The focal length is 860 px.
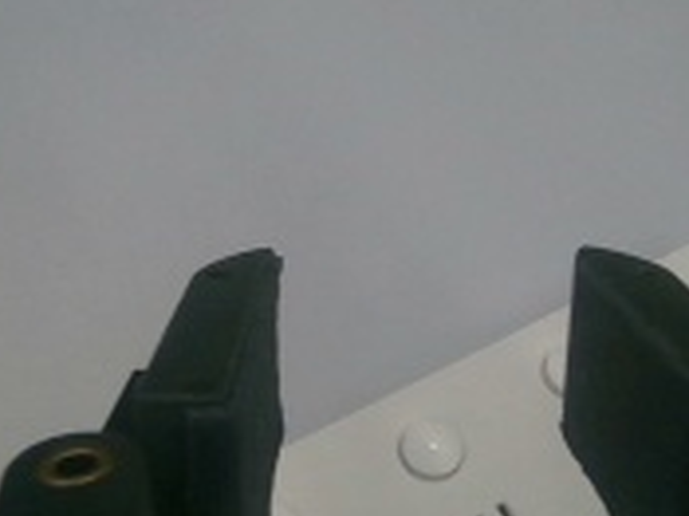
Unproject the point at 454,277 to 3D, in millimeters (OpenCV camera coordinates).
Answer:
(34, 6, 270)

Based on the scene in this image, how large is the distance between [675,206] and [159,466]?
10.24 inches

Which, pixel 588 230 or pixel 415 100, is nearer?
pixel 588 230

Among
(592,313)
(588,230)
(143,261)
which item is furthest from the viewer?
(588,230)

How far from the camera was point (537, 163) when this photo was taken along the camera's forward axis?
0.994 ft

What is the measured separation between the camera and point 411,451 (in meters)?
0.197

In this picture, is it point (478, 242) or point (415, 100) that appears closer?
point (478, 242)

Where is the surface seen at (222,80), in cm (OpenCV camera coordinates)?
(-4.5, -6.5, 31.5)

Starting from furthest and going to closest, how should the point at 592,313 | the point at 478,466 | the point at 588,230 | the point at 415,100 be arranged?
1. the point at 415,100
2. the point at 588,230
3. the point at 478,466
4. the point at 592,313

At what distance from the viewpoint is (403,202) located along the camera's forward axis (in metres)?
0.287

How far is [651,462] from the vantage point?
0.264 feet

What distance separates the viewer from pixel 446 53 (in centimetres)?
33.5

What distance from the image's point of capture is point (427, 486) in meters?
0.193

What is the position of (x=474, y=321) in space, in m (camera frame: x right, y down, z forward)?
(0.039, 0.019, 0.260)

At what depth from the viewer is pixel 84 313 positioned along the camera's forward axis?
0.251 meters

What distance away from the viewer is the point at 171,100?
1.008 ft

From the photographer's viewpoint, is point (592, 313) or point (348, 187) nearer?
point (592, 313)

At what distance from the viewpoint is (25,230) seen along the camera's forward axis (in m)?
0.266

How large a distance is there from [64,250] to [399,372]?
109 millimetres

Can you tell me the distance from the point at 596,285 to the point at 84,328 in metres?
0.186

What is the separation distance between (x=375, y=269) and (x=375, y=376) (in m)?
0.038

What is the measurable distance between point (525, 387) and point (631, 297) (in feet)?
0.414

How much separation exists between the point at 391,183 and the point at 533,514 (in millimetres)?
132
